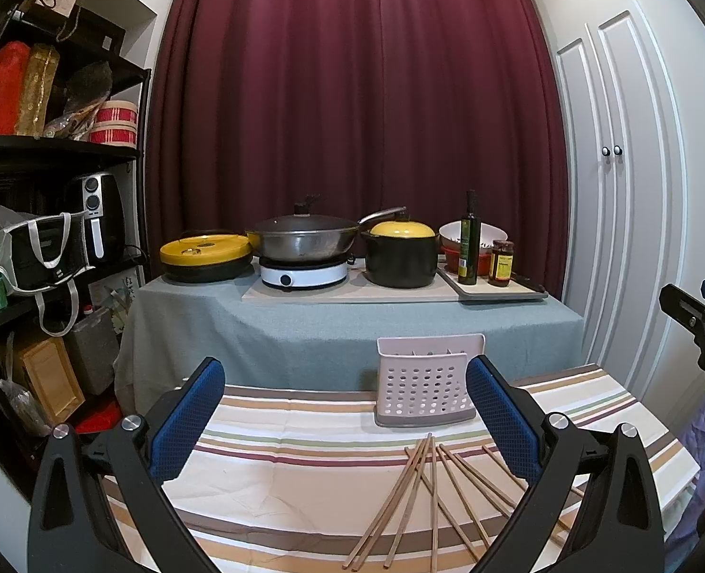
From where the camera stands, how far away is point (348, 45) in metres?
0.905

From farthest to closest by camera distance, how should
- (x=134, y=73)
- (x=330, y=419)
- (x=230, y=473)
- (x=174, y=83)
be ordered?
(x=174, y=83) > (x=134, y=73) > (x=330, y=419) > (x=230, y=473)

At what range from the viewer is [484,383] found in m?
0.101

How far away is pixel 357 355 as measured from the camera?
2.189 feet

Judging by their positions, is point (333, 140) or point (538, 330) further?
point (333, 140)

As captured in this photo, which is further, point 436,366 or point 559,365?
point 559,365

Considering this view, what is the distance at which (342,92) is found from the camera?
3.182ft

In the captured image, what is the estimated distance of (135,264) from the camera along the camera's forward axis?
844 mm

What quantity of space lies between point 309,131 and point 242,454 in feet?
3.531

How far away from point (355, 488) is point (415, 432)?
153mm

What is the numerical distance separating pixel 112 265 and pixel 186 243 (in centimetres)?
30.2

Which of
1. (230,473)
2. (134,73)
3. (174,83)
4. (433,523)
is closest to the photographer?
(433,523)

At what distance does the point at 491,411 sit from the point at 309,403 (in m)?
0.489

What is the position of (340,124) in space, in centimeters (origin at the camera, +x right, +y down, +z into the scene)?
(-4.6, -62.5, 101.5)

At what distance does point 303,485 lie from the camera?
33.8cm

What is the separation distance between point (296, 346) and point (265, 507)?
39.8 centimetres

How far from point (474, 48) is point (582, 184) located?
2.368 feet

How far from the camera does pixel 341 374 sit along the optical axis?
67.5 cm

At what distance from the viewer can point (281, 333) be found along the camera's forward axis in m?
0.664

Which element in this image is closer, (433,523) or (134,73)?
(433,523)

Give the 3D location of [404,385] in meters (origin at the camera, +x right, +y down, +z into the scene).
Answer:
(0.082, 0.156, 0.439)

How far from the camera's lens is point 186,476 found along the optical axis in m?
0.316

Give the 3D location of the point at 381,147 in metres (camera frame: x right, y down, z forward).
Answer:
(0.111, -0.531, 1.030)
